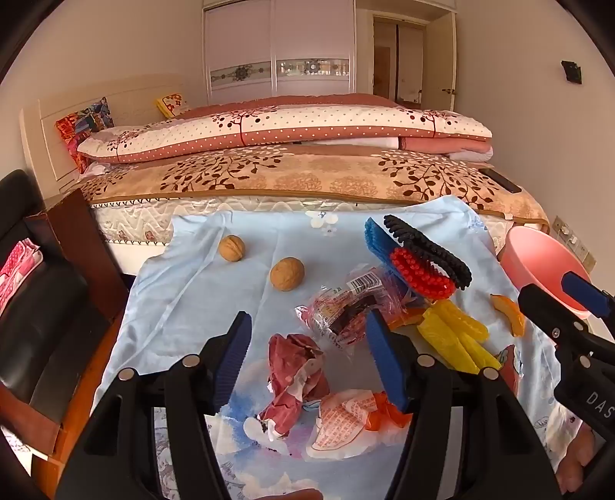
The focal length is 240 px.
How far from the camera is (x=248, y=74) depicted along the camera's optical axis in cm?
208.2

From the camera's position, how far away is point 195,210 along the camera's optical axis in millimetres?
581

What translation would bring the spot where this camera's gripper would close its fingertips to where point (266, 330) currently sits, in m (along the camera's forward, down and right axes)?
(0.086, 0.040, -0.039)

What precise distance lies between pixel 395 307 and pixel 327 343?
0.069m

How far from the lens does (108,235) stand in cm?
67.0

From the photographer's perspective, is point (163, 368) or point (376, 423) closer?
point (376, 423)

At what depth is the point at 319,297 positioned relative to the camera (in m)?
0.195

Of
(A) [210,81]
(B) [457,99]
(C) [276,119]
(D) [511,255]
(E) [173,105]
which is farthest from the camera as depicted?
(A) [210,81]

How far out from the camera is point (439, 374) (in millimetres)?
64

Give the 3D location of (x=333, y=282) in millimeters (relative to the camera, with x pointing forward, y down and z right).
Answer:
(267, 32, 29)

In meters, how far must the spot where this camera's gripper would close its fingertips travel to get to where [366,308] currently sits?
0.085

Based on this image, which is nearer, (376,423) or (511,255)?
(376,423)

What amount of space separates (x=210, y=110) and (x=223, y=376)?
182.2cm

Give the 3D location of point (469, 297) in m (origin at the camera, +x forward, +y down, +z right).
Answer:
(0.238, 0.054, 0.198)

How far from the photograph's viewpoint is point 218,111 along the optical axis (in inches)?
50.45

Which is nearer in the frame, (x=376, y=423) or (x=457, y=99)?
(x=376, y=423)

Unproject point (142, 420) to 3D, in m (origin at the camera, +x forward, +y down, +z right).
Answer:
(0.047, 0.054, -0.053)

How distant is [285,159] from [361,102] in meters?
1.052

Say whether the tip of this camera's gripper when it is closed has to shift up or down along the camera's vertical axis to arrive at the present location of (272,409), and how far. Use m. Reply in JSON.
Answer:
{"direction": "down", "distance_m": 0.047}

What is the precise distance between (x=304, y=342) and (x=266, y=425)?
90 mm

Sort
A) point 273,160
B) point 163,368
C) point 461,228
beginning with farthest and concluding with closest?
point 273,160
point 461,228
point 163,368

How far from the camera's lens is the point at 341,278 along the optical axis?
27.1 cm

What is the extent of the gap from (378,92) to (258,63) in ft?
6.077

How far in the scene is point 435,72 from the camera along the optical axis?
78.11 inches

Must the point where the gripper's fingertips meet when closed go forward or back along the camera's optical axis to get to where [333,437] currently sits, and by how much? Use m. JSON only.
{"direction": "back", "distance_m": 0.024}

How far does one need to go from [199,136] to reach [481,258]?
2.778 feet

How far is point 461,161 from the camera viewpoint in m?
0.640
